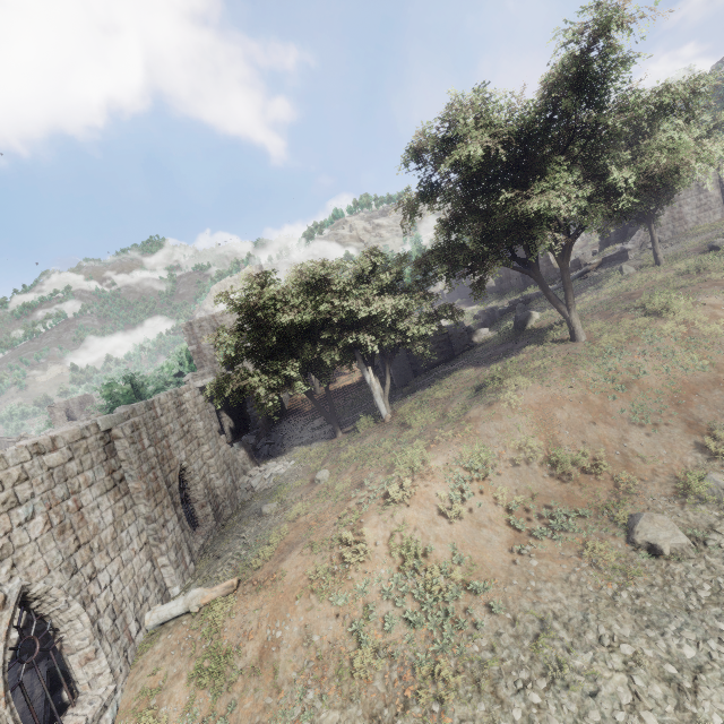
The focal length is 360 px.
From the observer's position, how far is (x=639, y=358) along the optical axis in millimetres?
13961

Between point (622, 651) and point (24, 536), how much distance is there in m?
12.6

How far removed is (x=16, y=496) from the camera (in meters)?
7.75

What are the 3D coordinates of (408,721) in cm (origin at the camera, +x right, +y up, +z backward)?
(89, -684, -690)

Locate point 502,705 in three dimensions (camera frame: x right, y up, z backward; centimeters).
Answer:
(265, -645, -680)

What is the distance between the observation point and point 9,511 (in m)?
7.52

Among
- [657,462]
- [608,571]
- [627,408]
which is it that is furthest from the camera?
[627,408]

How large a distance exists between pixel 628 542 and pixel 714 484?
3153 millimetres

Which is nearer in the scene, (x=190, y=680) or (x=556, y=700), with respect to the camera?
(x=556, y=700)

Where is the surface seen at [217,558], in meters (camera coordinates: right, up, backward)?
(-5.08, -6.92, -12.76)

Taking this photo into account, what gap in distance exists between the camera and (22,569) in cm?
742

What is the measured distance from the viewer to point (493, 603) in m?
8.45

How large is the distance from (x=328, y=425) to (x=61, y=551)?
17402mm

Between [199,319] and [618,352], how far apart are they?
1175 inches

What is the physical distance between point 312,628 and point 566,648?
550 centimetres

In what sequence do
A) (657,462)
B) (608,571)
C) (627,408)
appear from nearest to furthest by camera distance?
(608,571) < (657,462) < (627,408)

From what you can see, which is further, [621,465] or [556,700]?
[621,465]

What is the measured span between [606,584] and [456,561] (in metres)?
3.43

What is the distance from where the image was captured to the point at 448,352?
26609 mm

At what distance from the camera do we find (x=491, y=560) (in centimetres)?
947

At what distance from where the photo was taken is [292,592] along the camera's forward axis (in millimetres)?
9359

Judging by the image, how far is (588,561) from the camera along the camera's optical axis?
9188 mm
